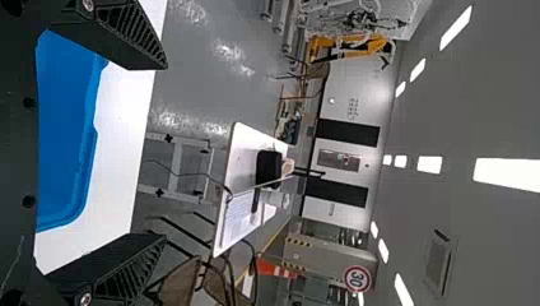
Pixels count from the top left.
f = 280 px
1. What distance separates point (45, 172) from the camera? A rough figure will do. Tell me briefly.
Estimated at 34 centimeters.
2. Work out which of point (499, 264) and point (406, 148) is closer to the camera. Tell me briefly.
Point (499, 264) is nearer.
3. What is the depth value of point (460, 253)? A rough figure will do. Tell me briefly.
I'd say 326 centimeters.
